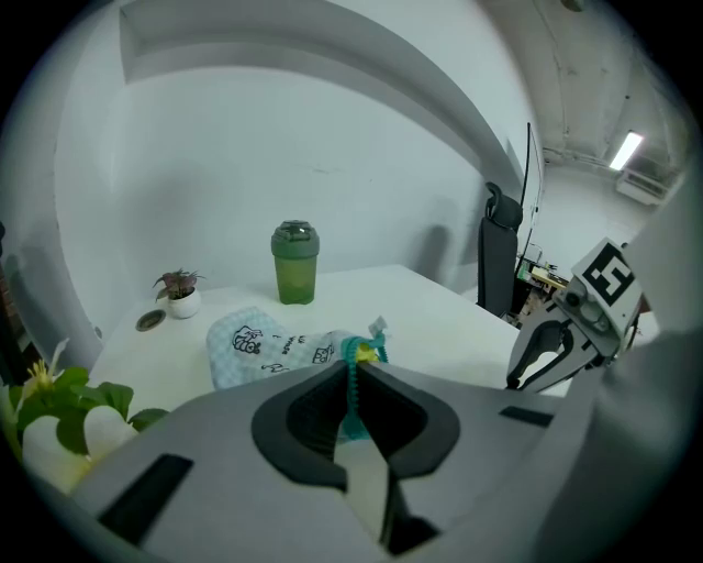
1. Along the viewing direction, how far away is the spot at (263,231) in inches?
16.1
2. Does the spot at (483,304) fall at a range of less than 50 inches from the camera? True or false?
true
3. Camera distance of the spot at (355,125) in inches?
15.5
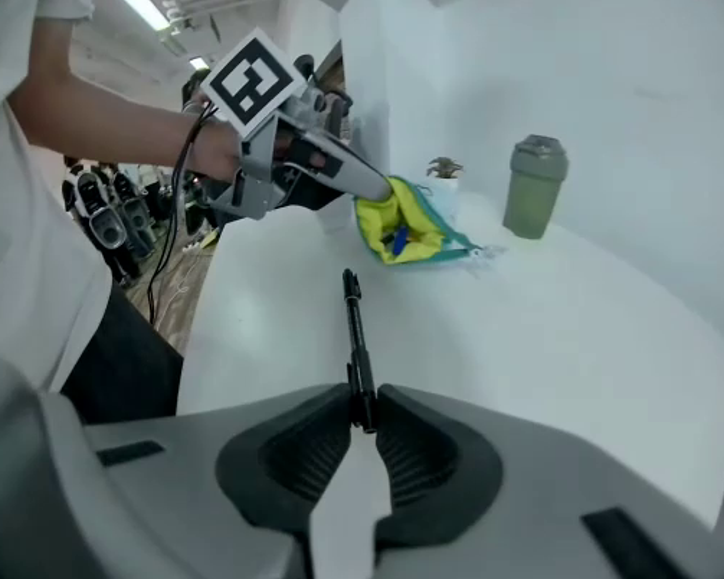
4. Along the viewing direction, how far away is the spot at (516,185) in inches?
10.4
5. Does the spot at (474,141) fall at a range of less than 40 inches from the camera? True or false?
true
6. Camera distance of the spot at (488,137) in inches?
17.8
